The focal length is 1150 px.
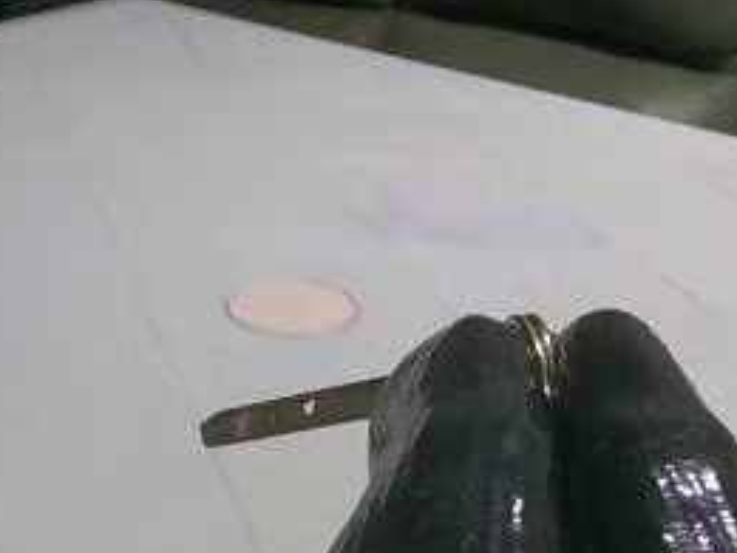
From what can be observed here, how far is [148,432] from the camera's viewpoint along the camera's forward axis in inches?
13.09

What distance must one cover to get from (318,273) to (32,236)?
110mm

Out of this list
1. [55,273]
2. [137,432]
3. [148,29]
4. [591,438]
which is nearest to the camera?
[591,438]

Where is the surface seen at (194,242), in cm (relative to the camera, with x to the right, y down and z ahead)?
(-6.9, -1.4, 46.2)

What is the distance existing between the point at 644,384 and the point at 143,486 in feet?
0.814

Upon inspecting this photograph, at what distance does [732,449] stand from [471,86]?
76.0 centimetres

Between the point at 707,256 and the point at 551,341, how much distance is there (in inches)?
17.09

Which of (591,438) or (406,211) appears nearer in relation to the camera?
(591,438)

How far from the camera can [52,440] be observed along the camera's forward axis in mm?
324

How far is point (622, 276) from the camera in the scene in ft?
1.564

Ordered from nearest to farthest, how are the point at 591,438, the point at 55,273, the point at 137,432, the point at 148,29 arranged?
the point at 591,438 → the point at 137,432 → the point at 55,273 → the point at 148,29

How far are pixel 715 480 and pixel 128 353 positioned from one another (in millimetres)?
321

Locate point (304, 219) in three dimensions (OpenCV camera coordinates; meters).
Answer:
(-0.027, -0.024, 0.497)

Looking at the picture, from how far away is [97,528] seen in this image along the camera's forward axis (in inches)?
11.46

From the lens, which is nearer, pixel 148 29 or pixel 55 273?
pixel 55 273

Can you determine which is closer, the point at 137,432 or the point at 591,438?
the point at 591,438

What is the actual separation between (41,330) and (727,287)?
0.905 ft

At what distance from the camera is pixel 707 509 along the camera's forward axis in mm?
66

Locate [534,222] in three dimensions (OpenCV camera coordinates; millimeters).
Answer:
(76, -25, 526)

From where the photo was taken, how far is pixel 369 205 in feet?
1.709

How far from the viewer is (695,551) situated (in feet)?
0.208

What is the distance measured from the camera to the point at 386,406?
0.284ft

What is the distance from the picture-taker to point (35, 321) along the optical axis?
1.268 ft
